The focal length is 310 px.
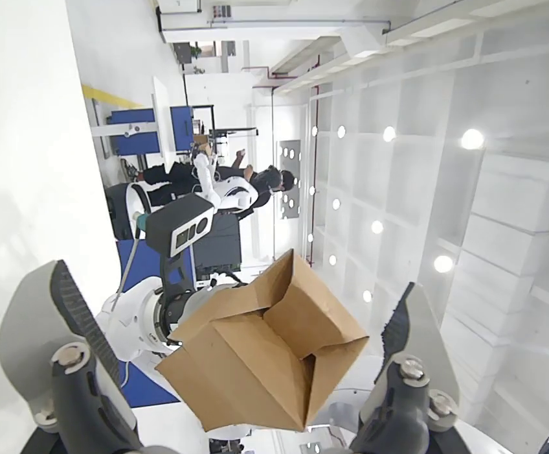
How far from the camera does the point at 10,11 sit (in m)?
0.350

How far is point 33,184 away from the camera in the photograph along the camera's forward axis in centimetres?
36.1

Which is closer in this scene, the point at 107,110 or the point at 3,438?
the point at 3,438

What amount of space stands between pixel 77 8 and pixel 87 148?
105.61 inches

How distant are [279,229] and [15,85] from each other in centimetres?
707.3

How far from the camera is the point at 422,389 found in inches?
2.86

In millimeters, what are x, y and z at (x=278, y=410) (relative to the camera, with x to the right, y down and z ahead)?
(3, 106, 168)

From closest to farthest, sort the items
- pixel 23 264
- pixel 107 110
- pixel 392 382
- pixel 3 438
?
1. pixel 392 382
2. pixel 3 438
3. pixel 23 264
4. pixel 107 110

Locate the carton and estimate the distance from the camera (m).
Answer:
(261,351), 0.185 m

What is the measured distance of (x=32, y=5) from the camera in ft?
1.334

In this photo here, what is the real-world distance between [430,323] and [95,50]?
3.454 metres

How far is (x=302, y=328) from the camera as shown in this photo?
19.7 centimetres

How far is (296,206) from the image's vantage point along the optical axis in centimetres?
747.1

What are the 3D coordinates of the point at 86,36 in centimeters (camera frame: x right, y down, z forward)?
(-152.7, -155.6, 253.6)

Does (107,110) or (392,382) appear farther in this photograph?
(107,110)

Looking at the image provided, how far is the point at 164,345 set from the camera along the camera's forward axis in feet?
1.058

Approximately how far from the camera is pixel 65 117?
1.560ft

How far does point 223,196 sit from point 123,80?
223.5 centimetres
